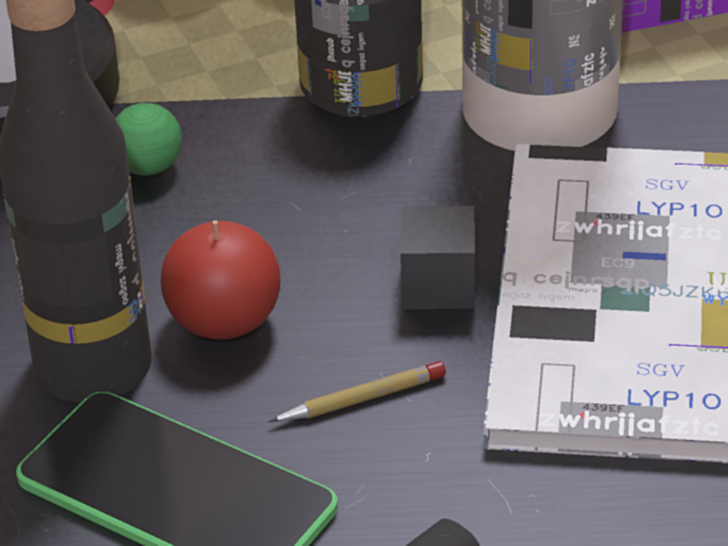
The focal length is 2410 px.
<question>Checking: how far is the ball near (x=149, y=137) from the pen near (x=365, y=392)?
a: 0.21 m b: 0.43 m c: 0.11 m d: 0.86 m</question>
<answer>a</answer>
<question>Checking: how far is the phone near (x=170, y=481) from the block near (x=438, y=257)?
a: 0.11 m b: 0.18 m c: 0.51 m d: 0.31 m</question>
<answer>b</answer>
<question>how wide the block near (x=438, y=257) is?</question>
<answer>0.04 m.</answer>
